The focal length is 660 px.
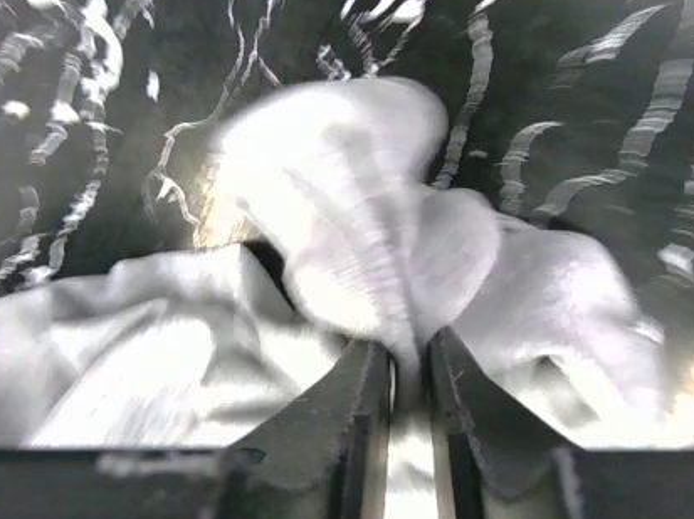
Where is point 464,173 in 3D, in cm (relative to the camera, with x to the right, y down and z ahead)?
(4.8, -3.5, 26.5)

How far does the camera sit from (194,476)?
1.40 inches

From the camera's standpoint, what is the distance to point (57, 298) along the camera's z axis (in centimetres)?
28.2

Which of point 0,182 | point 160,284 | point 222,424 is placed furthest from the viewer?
point 0,182

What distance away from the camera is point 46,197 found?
29.2 centimetres

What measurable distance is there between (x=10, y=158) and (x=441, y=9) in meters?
0.19

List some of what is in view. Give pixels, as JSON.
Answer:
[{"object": "grey cloth", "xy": [358, 222]}]

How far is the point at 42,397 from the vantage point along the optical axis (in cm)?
28.7

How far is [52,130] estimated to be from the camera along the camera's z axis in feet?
0.95

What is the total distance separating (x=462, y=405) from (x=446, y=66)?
0.20 m

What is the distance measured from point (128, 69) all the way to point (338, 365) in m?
0.21

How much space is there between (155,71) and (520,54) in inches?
5.90

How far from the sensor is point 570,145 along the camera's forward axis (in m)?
0.26

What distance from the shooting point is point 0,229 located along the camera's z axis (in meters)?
0.30

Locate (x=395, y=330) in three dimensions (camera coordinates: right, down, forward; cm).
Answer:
(1.1, 1.5, 14.3)

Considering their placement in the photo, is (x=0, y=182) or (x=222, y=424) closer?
(x=222, y=424)

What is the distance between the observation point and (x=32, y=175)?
0.958 feet
